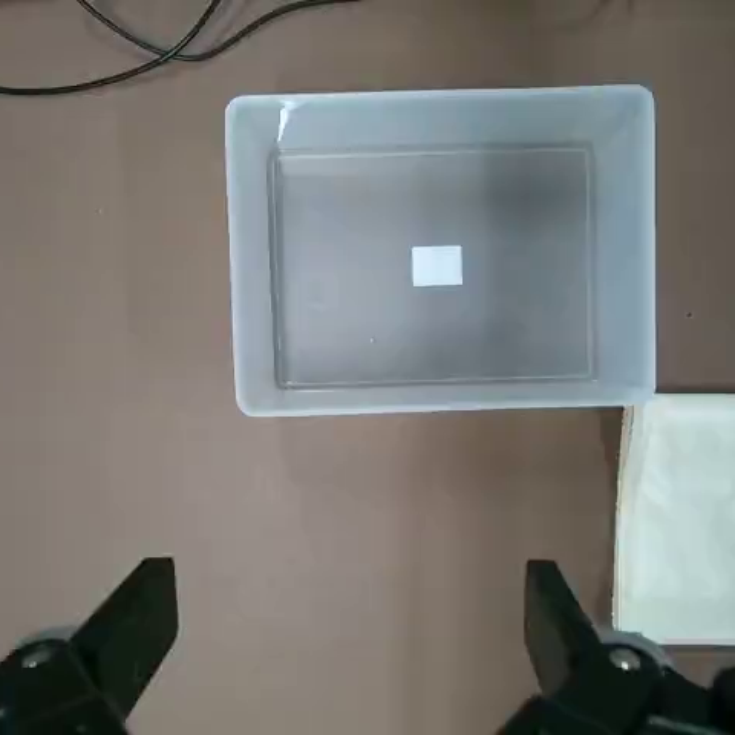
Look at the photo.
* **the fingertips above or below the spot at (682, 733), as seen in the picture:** above
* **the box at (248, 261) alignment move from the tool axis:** left: 4.2 inches; up: 4.0 inches
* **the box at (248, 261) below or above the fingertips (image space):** above
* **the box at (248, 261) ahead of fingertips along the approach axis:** 13.1 inches
